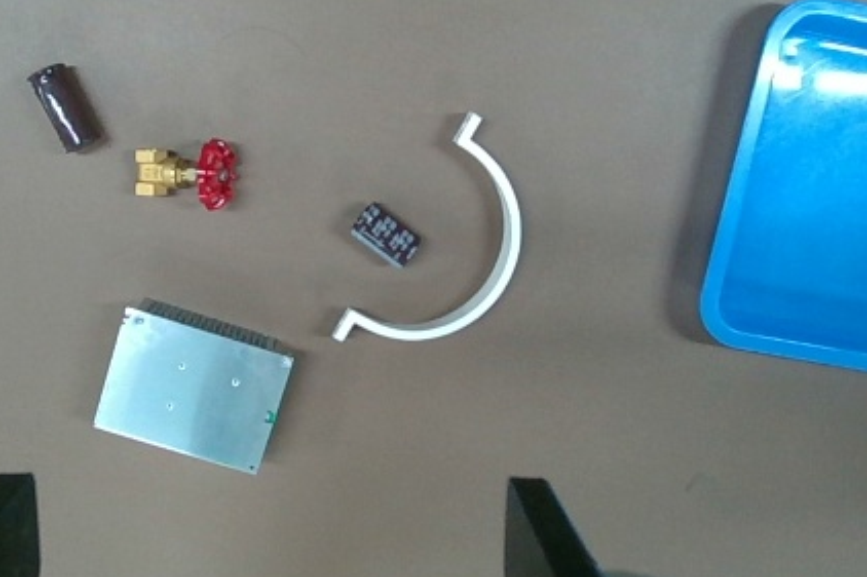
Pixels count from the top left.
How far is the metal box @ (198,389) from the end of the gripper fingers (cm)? approximately 44.5 centimetres
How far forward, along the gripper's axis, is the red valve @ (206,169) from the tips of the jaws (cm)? approximately 40.9 centimetres
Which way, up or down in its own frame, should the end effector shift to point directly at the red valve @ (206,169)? up
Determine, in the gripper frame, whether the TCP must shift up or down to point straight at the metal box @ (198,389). down
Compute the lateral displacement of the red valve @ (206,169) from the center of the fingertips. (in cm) left: 7.2 centimetres
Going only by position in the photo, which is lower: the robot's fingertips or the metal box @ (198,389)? the robot's fingertips
